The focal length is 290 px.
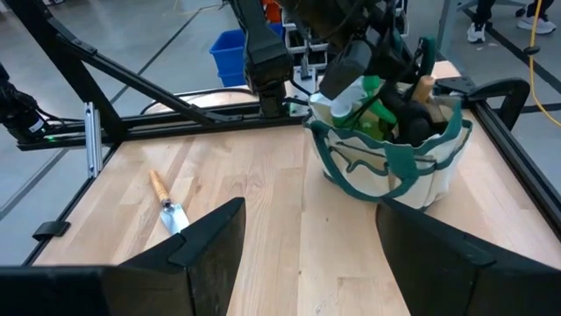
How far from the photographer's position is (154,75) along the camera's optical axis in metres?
2.978

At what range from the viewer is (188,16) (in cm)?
430.6

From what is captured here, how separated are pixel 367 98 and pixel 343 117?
0.115 ft

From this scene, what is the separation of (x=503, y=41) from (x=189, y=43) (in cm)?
324.3

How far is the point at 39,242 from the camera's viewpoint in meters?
0.469

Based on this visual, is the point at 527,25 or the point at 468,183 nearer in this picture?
the point at 468,183

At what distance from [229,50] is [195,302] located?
2.286 metres

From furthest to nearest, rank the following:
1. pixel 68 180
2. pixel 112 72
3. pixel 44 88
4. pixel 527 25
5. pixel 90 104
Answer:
pixel 44 88
pixel 527 25
pixel 68 180
pixel 90 104
pixel 112 72

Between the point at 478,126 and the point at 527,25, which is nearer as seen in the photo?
the point at 478,126

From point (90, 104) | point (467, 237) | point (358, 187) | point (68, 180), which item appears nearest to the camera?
point (467, 237)

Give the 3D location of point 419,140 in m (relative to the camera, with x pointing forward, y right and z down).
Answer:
(0.305, 0.148, -0.022)

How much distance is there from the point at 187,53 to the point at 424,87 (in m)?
3.423

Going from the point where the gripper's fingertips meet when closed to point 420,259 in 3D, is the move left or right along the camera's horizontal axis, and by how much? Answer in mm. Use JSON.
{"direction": "right", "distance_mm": 27}

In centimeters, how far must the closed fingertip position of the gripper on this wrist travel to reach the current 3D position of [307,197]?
33.3

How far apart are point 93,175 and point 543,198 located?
0.741m

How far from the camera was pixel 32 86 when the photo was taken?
3.212 metres

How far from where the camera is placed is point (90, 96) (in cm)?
56.6

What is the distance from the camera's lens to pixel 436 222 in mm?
81

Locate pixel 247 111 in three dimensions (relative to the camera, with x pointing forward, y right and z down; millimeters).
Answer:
(613, -74, -107)

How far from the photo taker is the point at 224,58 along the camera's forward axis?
86.24 inches

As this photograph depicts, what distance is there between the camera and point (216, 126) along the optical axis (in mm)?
593

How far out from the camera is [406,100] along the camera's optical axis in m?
0.316

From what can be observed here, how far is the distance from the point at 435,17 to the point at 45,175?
3.757 metres

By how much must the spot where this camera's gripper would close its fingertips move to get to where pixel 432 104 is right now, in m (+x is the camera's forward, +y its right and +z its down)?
(0.197, 0.153, -0.079)

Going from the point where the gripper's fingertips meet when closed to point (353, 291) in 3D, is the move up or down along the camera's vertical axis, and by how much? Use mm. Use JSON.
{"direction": "down", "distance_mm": 133}

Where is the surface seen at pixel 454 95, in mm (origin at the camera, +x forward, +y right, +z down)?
(522, 320, -121)

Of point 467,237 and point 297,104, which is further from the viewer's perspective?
point 297,104
